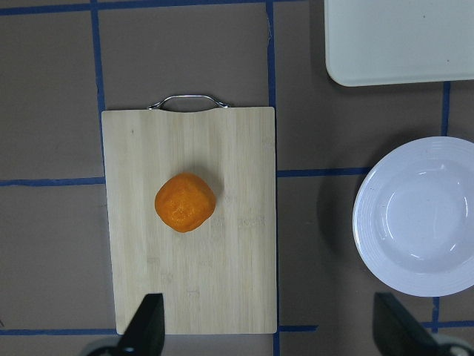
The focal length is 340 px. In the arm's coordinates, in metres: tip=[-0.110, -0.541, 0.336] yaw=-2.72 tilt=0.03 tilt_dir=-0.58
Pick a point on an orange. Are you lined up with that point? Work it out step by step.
Orange: at (186, 202)
Spot straight below the gripper: (253, 199)
Gap right in the picture ≈ -0.085 m
Gap up in the picture ≈ 0.008 m
Picture right, in the arm's axes = (cos(yaw), sin(yaw)) = (cos(-2.72), sin(-2.72)) = (-0.912, -0.409)
Picture up, in the arm's axes = (-sin(yaw), cos(yaw)) = (0.409, -0.912)
Move = gap right · picture right + gap up · picture up = -0.085 · (-0.912, -0.409) + 0.008 · (0.409, -0.912) = (0.081, 0.027) m
Target = tip + move = (-0.110, -0.541) + (0.081, 0.027) = (-0.029, -0.514) m
Distance to move = √(0.081² + 0.027²) = 0.085 m
Lined up (within 0.02 m)? 0.085 ≥ 0.02, so no
